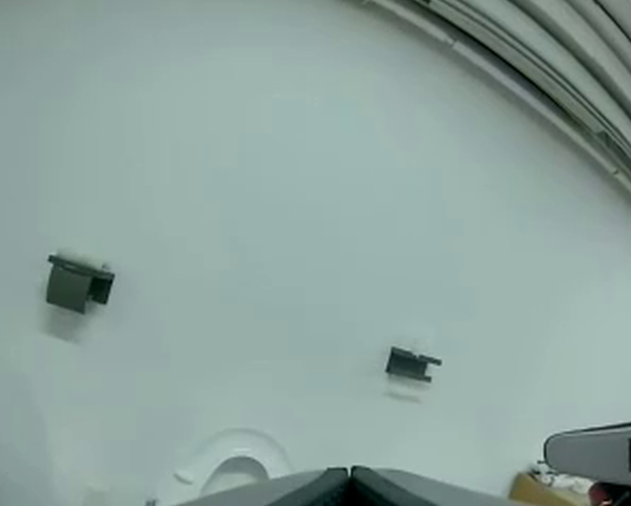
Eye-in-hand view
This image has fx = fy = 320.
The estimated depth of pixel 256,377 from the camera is 97.1cm.
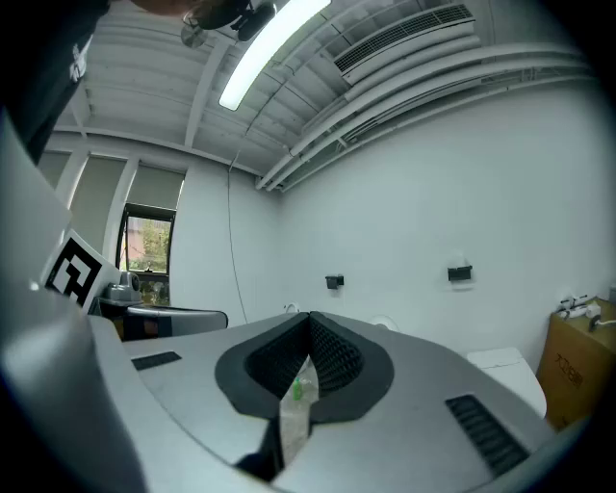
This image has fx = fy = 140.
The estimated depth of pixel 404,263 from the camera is 108.4cm.
